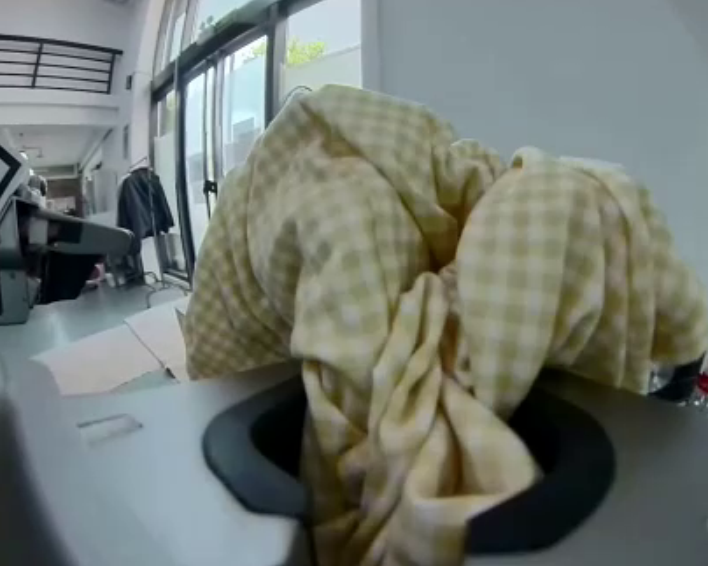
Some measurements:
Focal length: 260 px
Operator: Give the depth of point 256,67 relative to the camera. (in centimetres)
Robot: The depth is 169.6 cm.
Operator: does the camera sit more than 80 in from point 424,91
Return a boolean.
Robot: false
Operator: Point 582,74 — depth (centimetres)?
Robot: I'd say 53.9 cm.
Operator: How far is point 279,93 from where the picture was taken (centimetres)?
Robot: Estimated at 164.4 cm.
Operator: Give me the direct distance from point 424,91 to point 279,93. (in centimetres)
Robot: They're about 129.0 cm apart.
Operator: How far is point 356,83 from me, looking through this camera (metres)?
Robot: I'd say 1.333 m.
